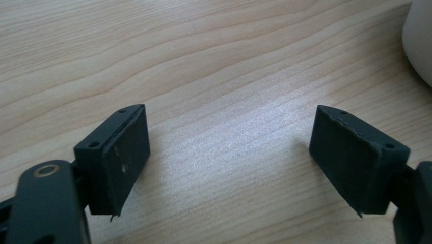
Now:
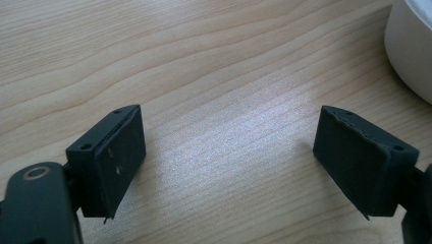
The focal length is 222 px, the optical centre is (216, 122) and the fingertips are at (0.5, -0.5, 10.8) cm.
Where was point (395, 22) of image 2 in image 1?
[414, 19]
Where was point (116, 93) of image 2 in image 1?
[140, 81]
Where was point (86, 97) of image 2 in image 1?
[110, 84]
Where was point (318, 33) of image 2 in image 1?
[336, 28]
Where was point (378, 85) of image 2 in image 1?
[395, 81]
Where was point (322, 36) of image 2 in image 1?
[340, 31]
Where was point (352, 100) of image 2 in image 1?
[369, 94]
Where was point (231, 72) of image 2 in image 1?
[251, 65]
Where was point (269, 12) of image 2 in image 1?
[287, 8]
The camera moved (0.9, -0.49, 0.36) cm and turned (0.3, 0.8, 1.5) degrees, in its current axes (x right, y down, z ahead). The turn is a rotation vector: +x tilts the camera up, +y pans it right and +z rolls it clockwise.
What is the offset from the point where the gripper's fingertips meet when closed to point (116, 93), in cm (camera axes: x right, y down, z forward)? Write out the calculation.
In image 1: (140, 81)
Lens distortion: small
Without the rotation = (140, 81) rotated by (-0.3, -0.8, -1.5) degrees = (136, 84)
Parallax in x = 136 − 116 = 20 px
Pixels from centre = 136 − 216 = -80 px
Depth = (focal length × move right − pixels from centre × move ahead) ÷ parallax = (222 × 0.9 − (-80) × 0.36) ÷ 20 = (199.8 − (-28.8)) ÷ 20 = 228.6 ÷ 20 = 11.4 cm
Right of the camera = (x − centre x) × depth ÷ focal length = (116 − 216) × 11.4 ÷ 222 = -5.1 cm
Down from the camera = (y − centre y) × depth ÷ focal length = (93 − 122) × 11.4 ÷ 222 = -1.5 cm
From the fingertips = (right, down, depth) − fingertips = (-5.1, -1.5, 11.4) − (0.5, -0.5, 10.8) = (-5.6, -1.0, 0.6) cm
If I closed now, would that point be between the fingertips? no
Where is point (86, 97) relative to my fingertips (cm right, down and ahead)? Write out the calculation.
In image 1: (110, 84)
Lens distortion: small, but the shift is too small to rely on once the turn is undone
Depth ≈ 11.5 cm
Right of the camera = (x − centre x) × depth ÷ focal length = (86 − 216) × 11.5 ÷ 222 = -6.7 cm
Down from the camera = (y − centre y) × depth ÷ focal length = (97 − 122) × 11.5 ÷ 222 = -1.3 cm
From the fingertips = (right, down, depth) − fingertips = (-6.7, -1.3, 11.5) − (0.5, -0.5, 10.8) = (-7.2, -0.8, 0.7) cm
If I closed now, would that point be between the fingertips? no
